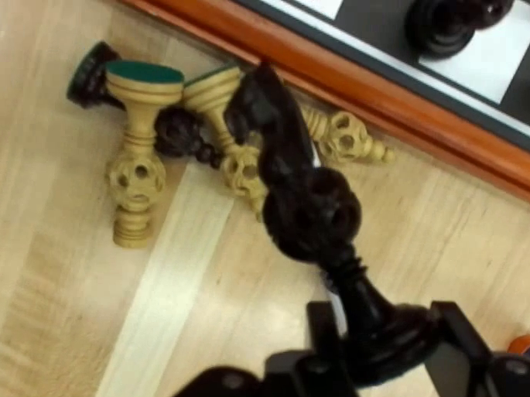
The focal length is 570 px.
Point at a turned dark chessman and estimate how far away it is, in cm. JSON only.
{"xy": [312, 211], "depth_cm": 14.3}
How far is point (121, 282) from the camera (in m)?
0.268
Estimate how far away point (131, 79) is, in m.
0.210
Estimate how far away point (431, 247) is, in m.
0.276
